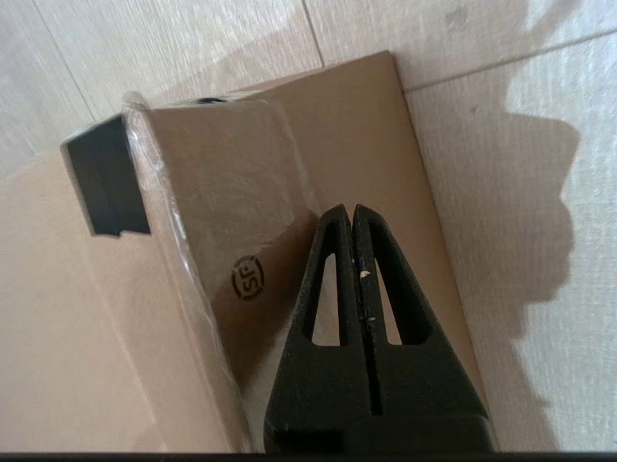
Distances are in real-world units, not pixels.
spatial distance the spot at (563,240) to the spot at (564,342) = 51 mm
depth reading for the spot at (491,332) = 206 mm
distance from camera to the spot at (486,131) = 170 mm
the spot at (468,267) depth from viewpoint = 199 mm
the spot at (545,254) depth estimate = 175 mm
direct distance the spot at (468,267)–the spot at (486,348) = 47 mm
